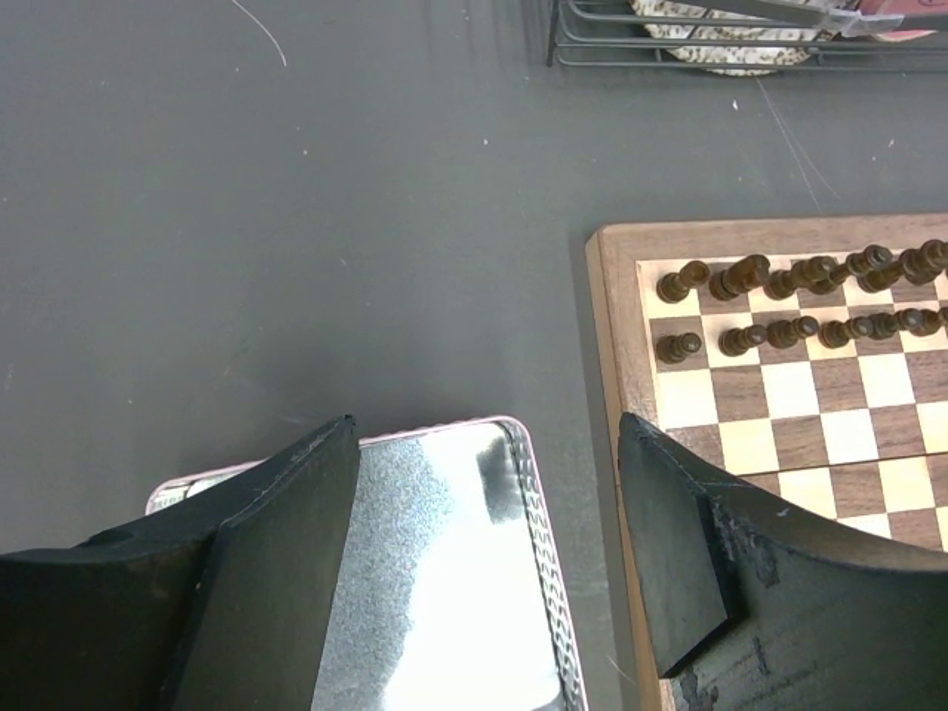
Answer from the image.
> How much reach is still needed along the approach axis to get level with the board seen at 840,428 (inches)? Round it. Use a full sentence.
For the fingertips to be even with the board seen at 840,428, the arm must advance 4 inches.
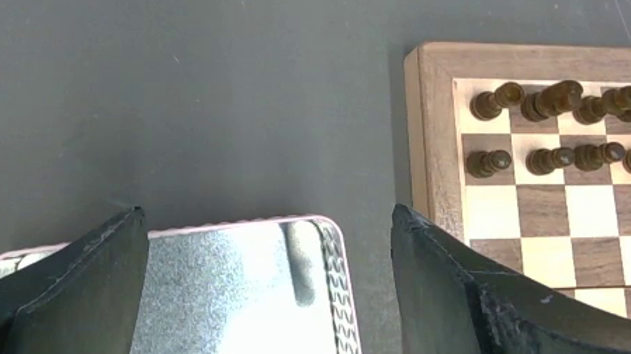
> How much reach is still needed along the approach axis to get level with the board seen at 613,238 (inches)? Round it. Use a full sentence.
For the fingertips to be even with the board seen at 613,238, the arm must advance 3 inches.
